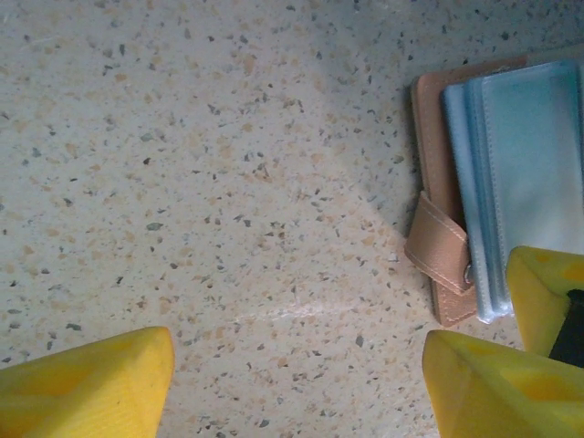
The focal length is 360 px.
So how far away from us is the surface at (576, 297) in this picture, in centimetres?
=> Approx. 9.7 centimetres.
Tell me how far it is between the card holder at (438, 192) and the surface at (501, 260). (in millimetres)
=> Approx. 38 millimetres.
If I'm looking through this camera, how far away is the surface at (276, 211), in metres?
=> Approx. 0.123 metres.
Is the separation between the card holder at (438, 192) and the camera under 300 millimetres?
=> Yes.
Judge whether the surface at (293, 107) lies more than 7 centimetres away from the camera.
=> Yes.
